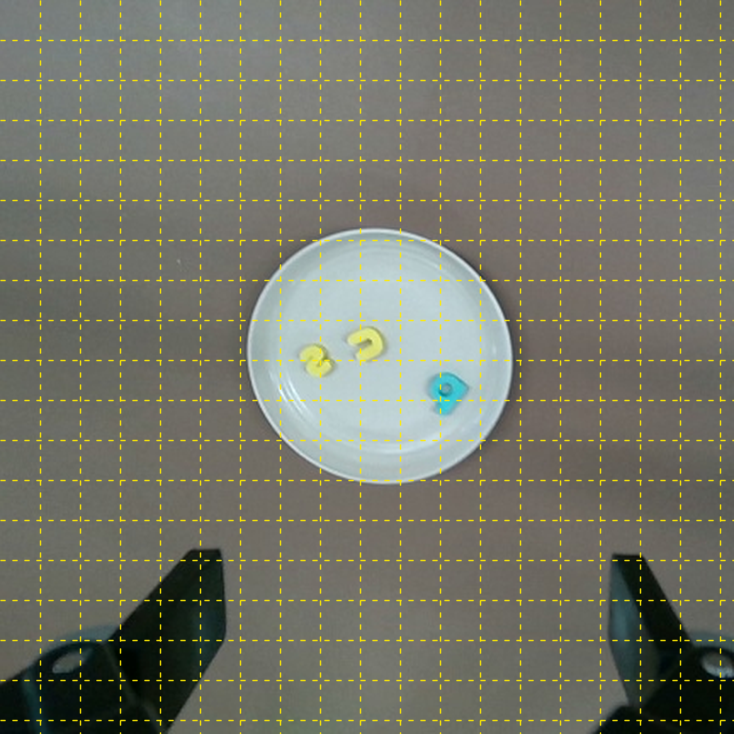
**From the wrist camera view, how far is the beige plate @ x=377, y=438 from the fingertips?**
Approximately 371 millimeters.

